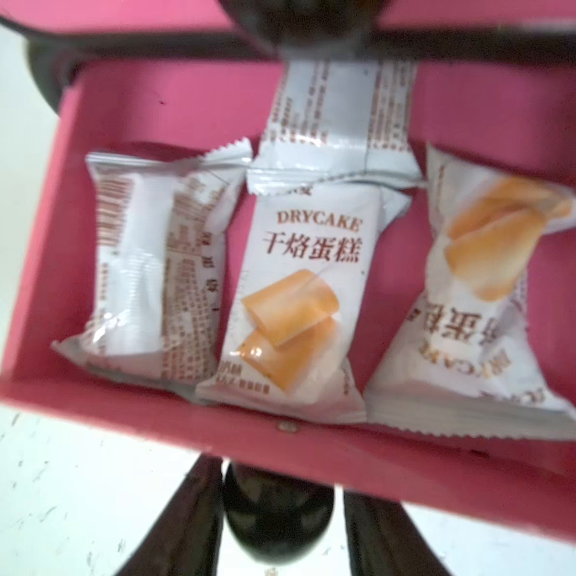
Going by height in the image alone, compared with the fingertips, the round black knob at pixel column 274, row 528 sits lower.
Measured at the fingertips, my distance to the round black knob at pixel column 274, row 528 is 2.2 cm.
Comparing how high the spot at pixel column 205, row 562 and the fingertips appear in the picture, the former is lower.
